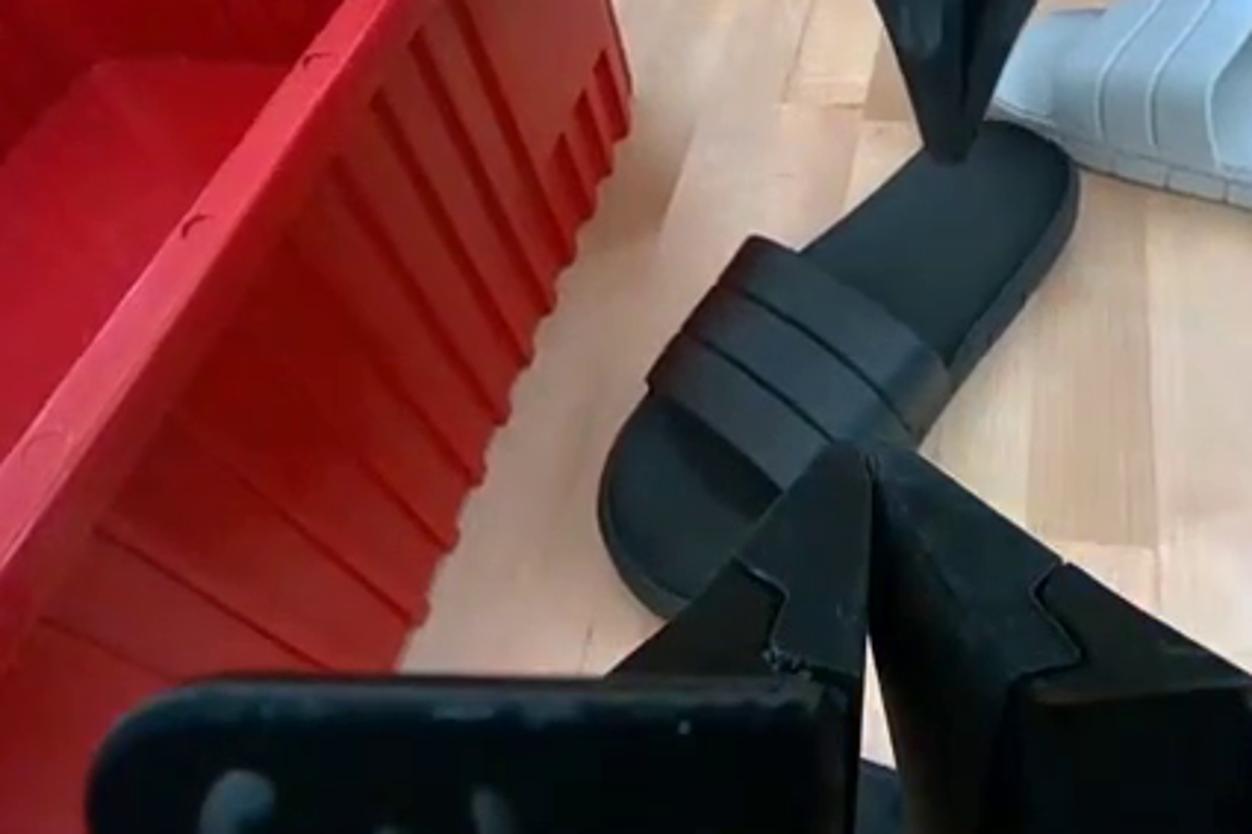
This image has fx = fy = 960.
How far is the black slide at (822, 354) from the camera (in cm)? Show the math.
Actual size ≈ 9.9 cm
Opposite edges: (722, 278), (923, 432)
Size in pixels = √((923 − 722)² + (432 − 278)²) = 253 px
Depth = focal length × actual size / size in pixels = 960 × 9.9 / 253 = 37.6 cm
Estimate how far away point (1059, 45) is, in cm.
47.2
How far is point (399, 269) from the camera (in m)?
0.339
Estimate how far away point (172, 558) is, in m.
0.252
